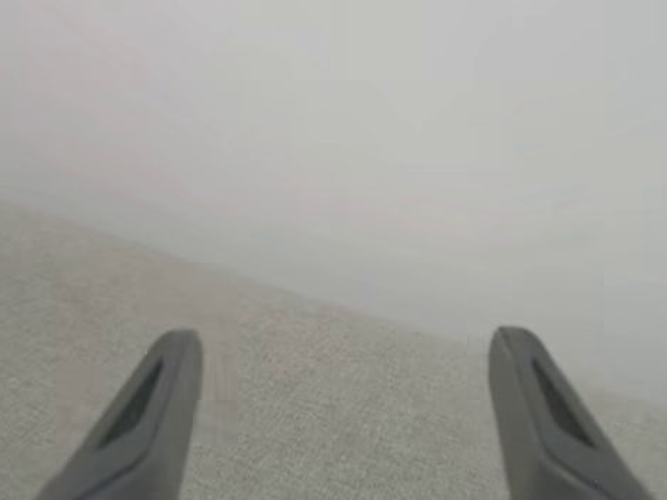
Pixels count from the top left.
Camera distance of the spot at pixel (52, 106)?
56.5 centimeters
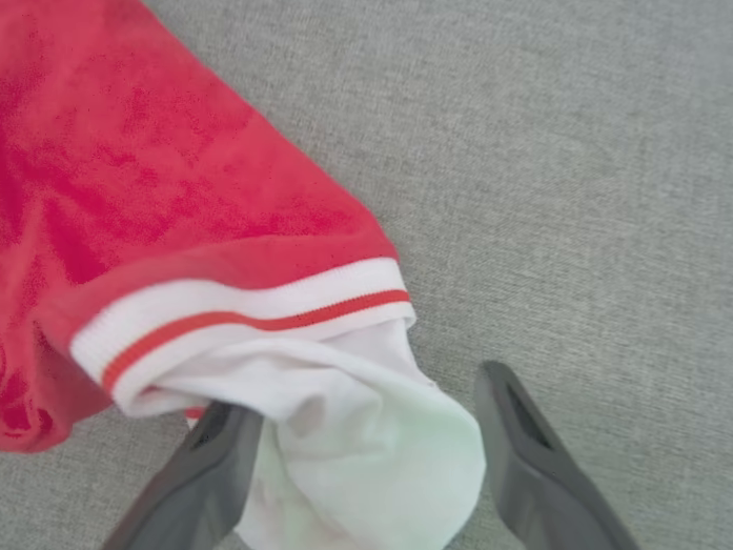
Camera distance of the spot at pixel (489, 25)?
20.1 centimeters
